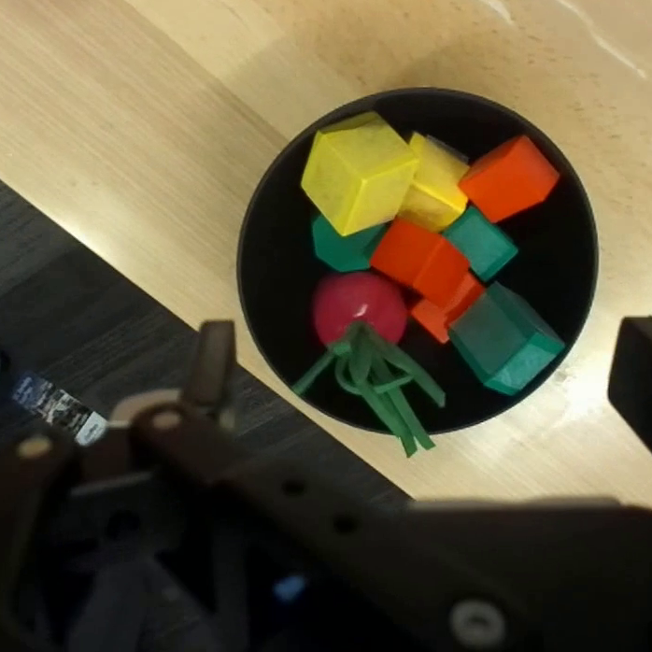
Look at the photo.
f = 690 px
Considering only the image's vertical axis, the way the red block at (419, 261) lies from the yellow block at (361, 163) is down.
If the robot picked up the green block at (474, 234), it would carry it to the yellow block at (361, 163) by moving it to the left in the frame.
Measured along the camera's axes, the move that sends the green block at (474, 234) to where the red block at (419, 261) is comes to 0.028 m to the left, 0.013 m down and 0.004 m back.
